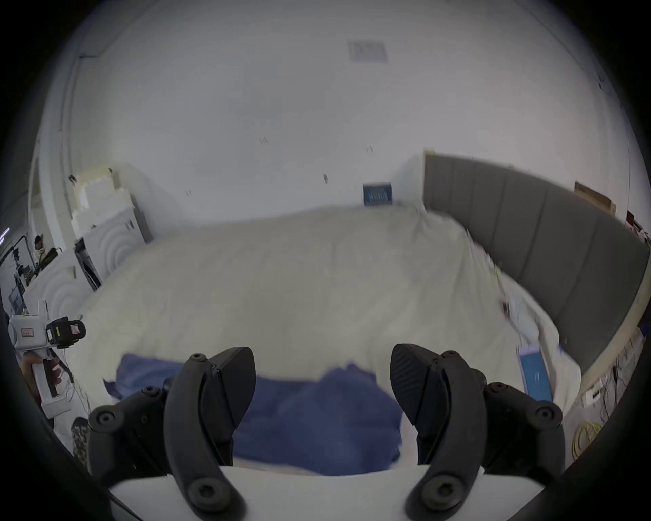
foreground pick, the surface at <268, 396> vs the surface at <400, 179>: the surface at <268, 396>
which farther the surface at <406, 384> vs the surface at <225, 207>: the surface at <225, 207>
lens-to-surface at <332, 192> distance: 113 cm
